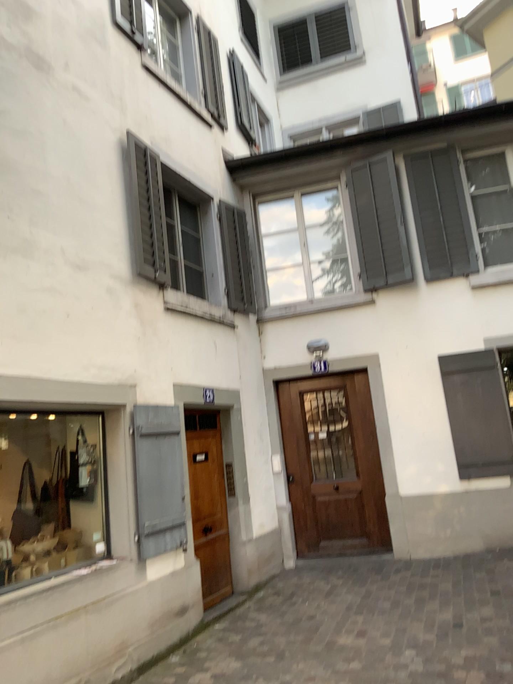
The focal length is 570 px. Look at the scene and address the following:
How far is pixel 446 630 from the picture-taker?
13.5 ft

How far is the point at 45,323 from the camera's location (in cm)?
398

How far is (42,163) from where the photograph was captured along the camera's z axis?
4.25 m

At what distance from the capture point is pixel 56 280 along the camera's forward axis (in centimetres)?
416

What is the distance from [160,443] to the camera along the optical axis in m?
4.81

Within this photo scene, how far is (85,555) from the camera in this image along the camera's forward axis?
4.29m

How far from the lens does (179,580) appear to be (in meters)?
4.86

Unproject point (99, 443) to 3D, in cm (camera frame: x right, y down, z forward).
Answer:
(-129, 84, 464)

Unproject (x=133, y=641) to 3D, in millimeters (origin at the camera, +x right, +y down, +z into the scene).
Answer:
(-922, 2242, 4246)

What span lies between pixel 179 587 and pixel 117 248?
295 cm

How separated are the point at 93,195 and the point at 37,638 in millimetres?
3284

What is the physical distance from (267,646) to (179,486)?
1434 mm

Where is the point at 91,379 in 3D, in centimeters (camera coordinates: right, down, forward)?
(-125, 30, 429)

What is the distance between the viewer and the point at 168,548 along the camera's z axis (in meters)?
4.77

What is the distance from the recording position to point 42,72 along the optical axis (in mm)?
4371
